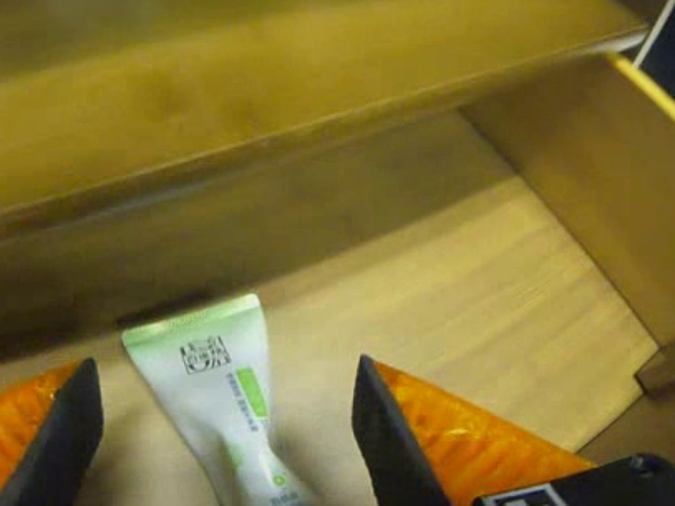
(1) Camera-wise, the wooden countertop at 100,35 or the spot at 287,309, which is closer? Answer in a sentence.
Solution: The nearer to the camera, of the wooden countertop at 100,35 and the spot at 287,309, is the wooden countertop at 100,35.
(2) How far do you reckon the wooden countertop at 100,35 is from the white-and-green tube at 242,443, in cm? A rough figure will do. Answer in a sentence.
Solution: Measured point to point, the wooden countertop at 100,35 and the white-and-green tube at 242,443 are 16 cm apart.
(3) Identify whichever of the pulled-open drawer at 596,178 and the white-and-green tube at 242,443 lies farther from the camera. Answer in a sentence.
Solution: Between the pulled-open drawer at 596,178 and the white-and-green tube at 242,443, the greater distance from the camera belongs to the pulled-open drawer.
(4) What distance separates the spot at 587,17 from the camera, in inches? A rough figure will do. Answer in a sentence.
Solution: The spot at 587,17 lies at roughly 8 in from the camera.
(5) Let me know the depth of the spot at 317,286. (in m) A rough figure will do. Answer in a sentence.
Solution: The distance from the camera to the spot at 317,286 is 0.23 m.
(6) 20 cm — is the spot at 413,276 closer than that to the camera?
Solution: Nope.
